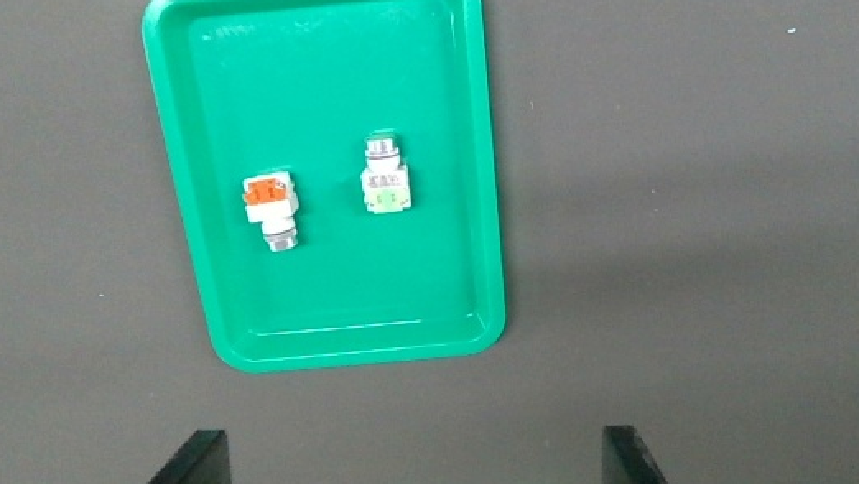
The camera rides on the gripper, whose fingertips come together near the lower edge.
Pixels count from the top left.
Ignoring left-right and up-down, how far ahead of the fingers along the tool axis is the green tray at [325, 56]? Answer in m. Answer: 0.376 m
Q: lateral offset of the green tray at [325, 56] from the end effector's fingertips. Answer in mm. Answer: left 101 mm
